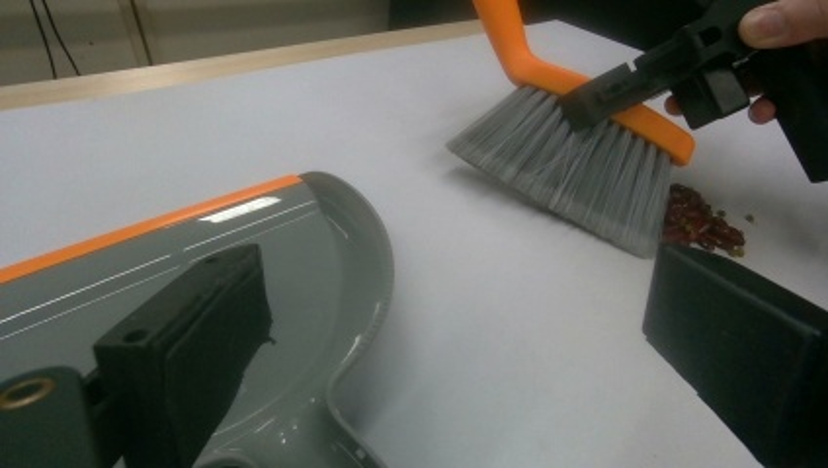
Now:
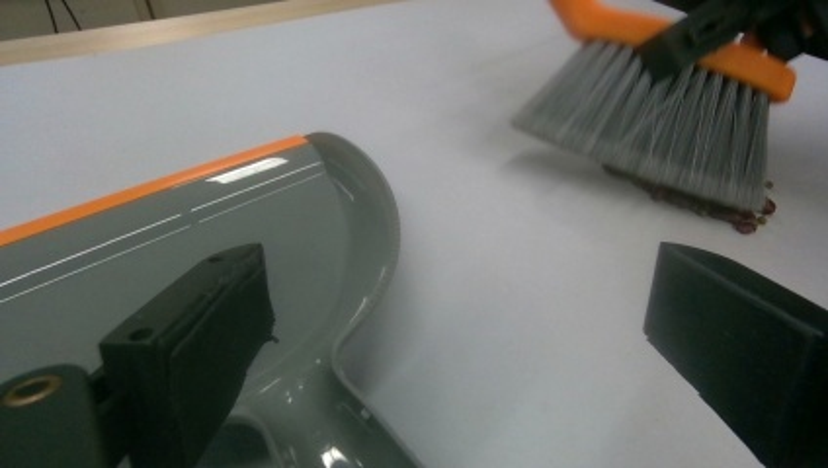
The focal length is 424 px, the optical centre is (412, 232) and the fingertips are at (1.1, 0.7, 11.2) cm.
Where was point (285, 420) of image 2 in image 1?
[278, 462]
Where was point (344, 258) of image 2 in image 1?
[338, 295]
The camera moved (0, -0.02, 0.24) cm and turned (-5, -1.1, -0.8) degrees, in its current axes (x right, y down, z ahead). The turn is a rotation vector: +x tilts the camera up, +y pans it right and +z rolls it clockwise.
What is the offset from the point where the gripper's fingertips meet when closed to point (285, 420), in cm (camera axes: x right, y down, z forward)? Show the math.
Match in image 1: (278, 462)
Lens distortion: small
Without the rotation = (278, 462) rotated by (5, 1.1, 0.8) degrees = (289, 413)
Shift in y = 413 - 420 = -7 px, too small to triangulate
Depth ≈ 12.7 cm
Right of the camera = (x - centre x) * depth / focal length = (285 - 412) * 12.7 / 424 = -3.8 cm
Down from the camera = (y - centre y) * depth / focal length = (420 - 232) * 12.7 / 424 = 5.6 cm
Offset = (right, down, depth) - fingertips = (-3.8, 5.6, 12.7) - (1.1, 0.7, 11.2) = (-4.9, 4.9, 1.5) cm
Would the fingertips close on that exact spot? no
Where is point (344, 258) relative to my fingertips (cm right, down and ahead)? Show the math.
Match in image 1: (338, 295)
Lens distortion: small
Without the rotation = (338, 295) rotated by (5, 1.1, 0.8) degrees = (346, 256)
Shift in x = 346 - 344 = 2 px, too small to triangulate
Depth ≈ 19.5 cm
Right of the camera = (x - centre x) * depth / focal length = (344 - 412) * 19.5 / 424 = -3.1 cm
Down from the camera = (y - centre y) * depth / focal length = (258 - 232) * 19.5 / 424 = 1.2 cm
Offset = (right, down, depth) - fingertips = (-3.1, 1.2, 19.5) - (1.1, 0.7, 11.2) = (-4.2, 0.5, 8.3) cm
Would the fingertips close on that exact spot? no
